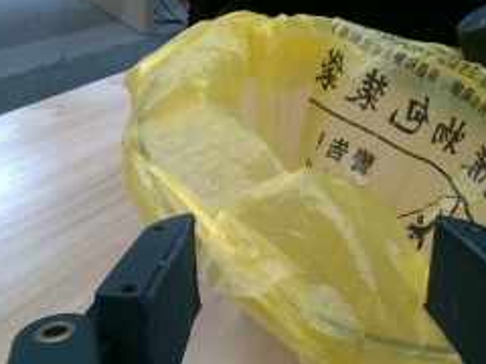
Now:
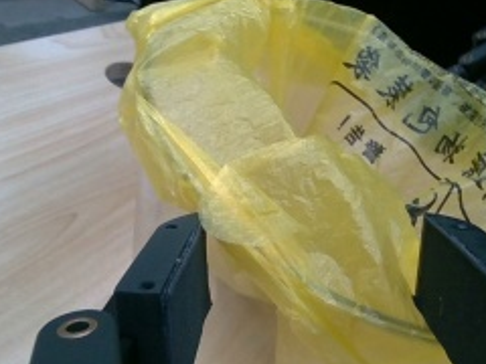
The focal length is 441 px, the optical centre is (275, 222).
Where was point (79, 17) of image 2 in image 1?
[133, 42]
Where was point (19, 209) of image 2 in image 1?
[87, 253]
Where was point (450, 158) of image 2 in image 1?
moved
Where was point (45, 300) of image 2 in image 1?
hidden
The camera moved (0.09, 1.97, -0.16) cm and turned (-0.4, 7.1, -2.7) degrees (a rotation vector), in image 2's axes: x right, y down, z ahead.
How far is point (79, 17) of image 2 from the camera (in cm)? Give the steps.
Match in image 1: (133, 42)
Lens distortion: small
Without the rotation = (133, 42) rotated by (0.4, -7.1, 2.7) degrees = (79, 21)
Shift in y = 21 - 17 = 4 px, too small to triangulate
Estimated depth ~ 171.8 cm
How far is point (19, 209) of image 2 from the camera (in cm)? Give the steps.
Match in image 1: (87, 253)
Lens distortion: small
Without the rotation = (87, 253) rotated by (0.4, -7.1, 2.7) degrees = (17, 241)
Shift in y = 241 - 209 = 32 px
Pixels from centre = 241 - 222 = 19 px
Depth = (focal length * move down - pixels from centre * move ahead) / shift = (441 * 1.97 - 19 * (-0.16)) / 32 = (868.77 - (-3.04)) / 32 = 871.81 / 32 = 27.2 cm
